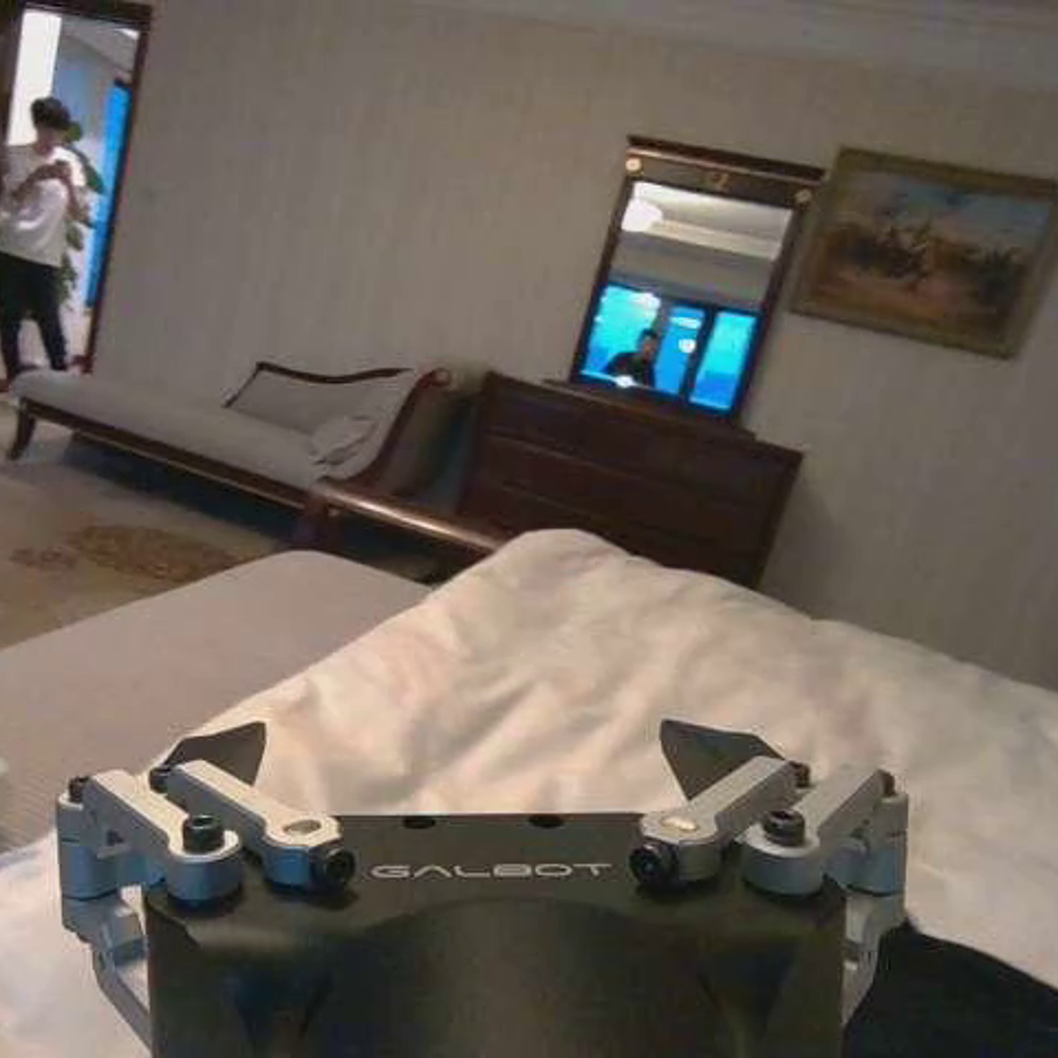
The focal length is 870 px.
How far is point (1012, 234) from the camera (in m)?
3.101
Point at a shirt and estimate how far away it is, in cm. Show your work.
Pixel: (29, 230)
Endpoints: (1, 199), (66, 208)
Apparent size = √((66 - 1)² + (208 - 199)²) = 66 px
Actual size ≈ 32.6 cm
Depth = focal length × actual size / apparent size = 870 × 32.6 / 66 = 429.7 cm
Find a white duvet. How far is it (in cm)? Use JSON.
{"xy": [519, 693], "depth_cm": 84.0}
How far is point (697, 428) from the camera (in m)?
3.040
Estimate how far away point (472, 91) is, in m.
3.607
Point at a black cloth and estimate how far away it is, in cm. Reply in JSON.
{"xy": [25, 285], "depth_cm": 453.9}
